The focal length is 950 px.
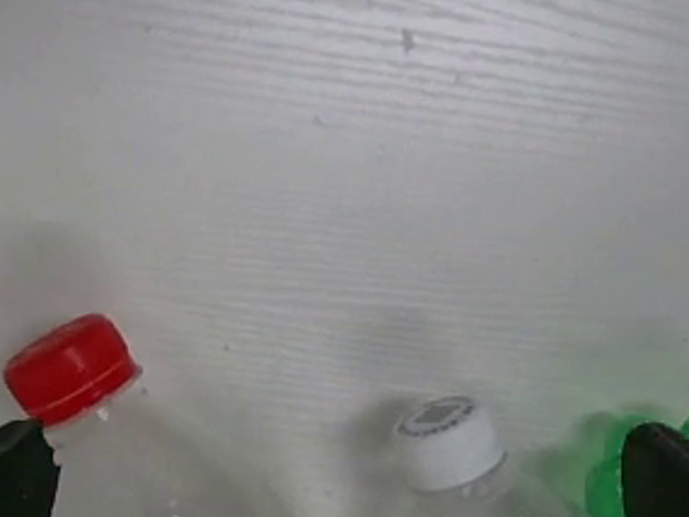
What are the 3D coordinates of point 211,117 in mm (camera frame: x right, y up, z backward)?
(-39, 41, -286)

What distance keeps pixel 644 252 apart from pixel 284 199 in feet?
0.416

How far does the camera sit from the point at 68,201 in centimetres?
27.9

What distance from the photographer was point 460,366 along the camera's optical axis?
31.3cm

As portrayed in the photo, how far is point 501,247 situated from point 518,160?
29 millimetres

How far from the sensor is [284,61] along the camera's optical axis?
28.9 cm

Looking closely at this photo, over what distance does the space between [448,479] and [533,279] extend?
0.082m

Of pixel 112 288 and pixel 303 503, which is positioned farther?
pixel 303 503

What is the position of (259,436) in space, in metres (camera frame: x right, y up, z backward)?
(-0.027, -0.057, -0.299)

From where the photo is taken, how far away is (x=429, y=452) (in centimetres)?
26.7

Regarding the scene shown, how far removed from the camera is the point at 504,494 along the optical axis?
27.5 centimetres

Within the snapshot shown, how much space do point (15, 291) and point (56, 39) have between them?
7.3 cm

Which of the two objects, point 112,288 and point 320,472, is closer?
point 112,288

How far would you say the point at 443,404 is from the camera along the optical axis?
285 mm

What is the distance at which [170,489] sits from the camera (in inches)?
11.58

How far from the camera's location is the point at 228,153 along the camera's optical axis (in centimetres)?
28.8

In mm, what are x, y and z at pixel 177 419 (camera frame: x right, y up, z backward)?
(-52, -50, -293)

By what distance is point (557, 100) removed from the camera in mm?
311

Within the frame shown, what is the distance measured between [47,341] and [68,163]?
57 mm

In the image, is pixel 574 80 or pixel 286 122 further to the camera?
pixel 574 80

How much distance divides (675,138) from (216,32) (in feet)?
0.515
